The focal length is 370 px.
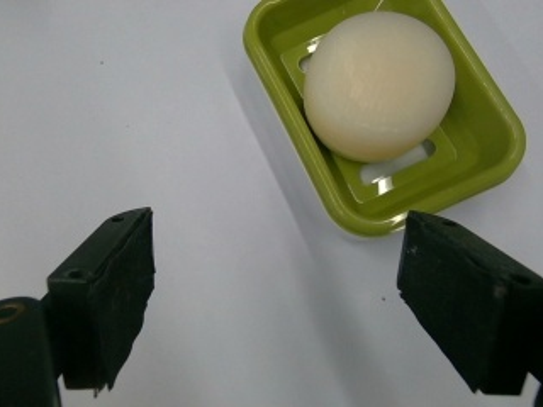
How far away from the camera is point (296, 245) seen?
0.20 meters

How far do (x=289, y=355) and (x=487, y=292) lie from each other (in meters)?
0.13

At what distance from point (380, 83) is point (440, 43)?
3.3cm

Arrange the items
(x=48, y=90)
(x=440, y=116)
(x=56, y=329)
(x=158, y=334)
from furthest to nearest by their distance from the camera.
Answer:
(x=48, y=90) → (x=158, y=334) → (x=440, y=116) → (x=56, y=329)

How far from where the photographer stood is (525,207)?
198 mm

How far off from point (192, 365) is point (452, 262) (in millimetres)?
148

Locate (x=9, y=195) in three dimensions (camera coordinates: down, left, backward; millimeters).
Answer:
(-4, 152, -200)

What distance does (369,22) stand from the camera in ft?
0.55

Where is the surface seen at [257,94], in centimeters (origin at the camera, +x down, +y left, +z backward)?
(-6.2, 0.9, -20.9)

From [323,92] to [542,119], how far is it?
0.13 metres

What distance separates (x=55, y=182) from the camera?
201 mm

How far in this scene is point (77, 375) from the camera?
2.61 inches

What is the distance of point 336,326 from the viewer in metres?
0.19

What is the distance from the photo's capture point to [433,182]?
18.7 cm

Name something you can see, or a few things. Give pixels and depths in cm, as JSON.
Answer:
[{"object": "green soap dish", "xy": [489, 128], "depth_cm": 17.8}, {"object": "round cream soap", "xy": [377, 87], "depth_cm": 16.1}]

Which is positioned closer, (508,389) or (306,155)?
(508,389)

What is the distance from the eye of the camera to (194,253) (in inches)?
7.63

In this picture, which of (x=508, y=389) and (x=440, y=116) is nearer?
(x=508, y=389)
